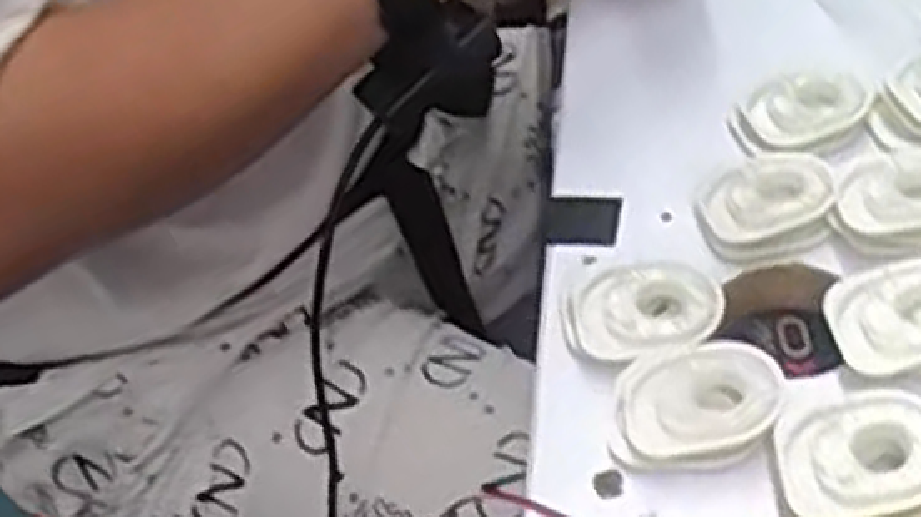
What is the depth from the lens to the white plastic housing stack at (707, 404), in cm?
45.0
